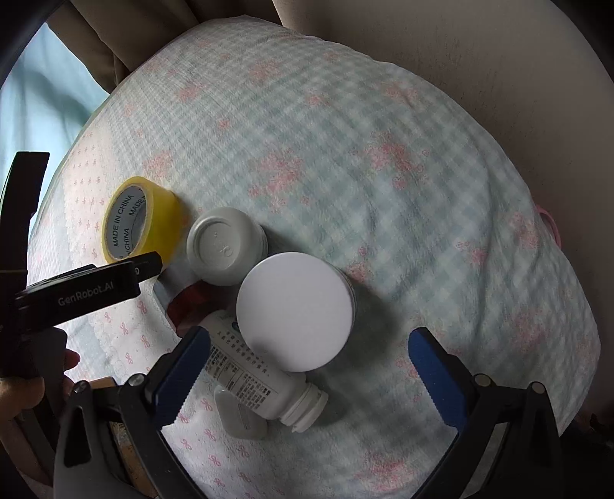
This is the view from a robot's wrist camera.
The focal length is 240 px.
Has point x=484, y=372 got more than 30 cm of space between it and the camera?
No
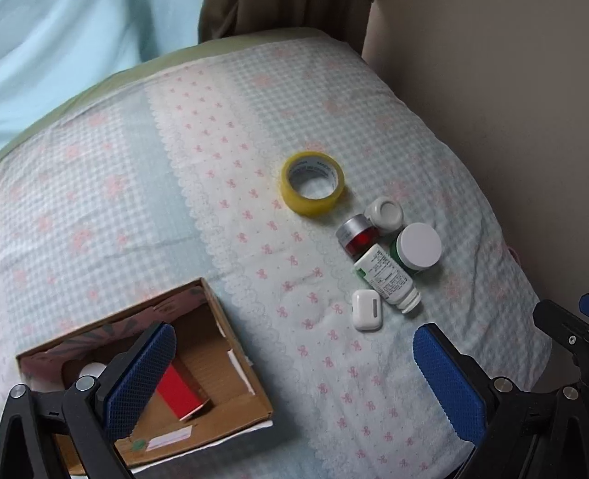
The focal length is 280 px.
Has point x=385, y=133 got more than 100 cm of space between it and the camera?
No
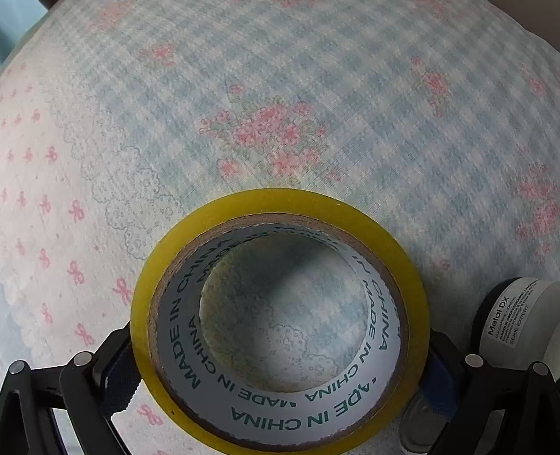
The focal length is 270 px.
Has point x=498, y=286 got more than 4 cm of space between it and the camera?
Yes
